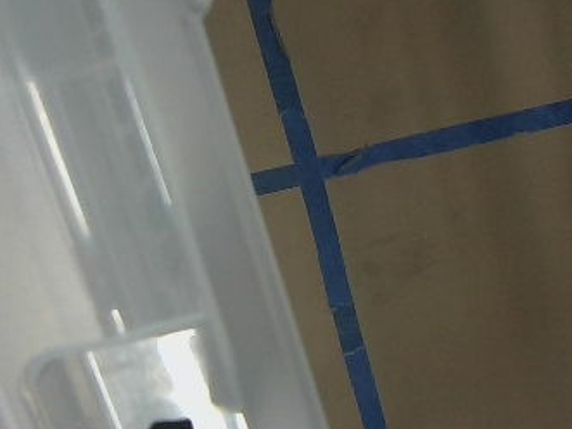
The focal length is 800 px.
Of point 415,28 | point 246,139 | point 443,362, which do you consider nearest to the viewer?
point 415,28

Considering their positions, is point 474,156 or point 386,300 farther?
point 386,300

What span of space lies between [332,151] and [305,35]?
0.158ft

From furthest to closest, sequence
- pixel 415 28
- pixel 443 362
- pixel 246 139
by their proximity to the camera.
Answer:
1. pixel 443 362
2. pixel 246 139
3. pixel 415 28

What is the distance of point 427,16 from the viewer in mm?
303

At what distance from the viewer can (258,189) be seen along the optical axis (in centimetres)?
33.4

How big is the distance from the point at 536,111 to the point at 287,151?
102mm

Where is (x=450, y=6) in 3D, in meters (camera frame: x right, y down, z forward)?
(0.063, -0.080, 0.301)

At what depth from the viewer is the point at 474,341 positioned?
1.151 feet

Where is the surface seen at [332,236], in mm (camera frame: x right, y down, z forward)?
(20, 9, 339)

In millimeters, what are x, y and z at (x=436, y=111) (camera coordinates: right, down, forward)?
(60, -41, 316)

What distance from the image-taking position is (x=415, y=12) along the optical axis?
0.994 feet

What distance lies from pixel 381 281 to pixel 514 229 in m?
0.060

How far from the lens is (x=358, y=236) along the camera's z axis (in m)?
0.338

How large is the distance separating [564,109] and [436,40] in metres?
0.059

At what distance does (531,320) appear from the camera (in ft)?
1.132

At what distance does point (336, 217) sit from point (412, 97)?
0.059m

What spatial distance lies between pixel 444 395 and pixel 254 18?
18.5 cm

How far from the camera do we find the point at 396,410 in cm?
36.6

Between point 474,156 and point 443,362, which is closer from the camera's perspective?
point 474,156

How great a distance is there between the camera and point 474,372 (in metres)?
0.356

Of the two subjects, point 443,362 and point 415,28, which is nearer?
point 415,28

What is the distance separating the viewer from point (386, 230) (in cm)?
33.6
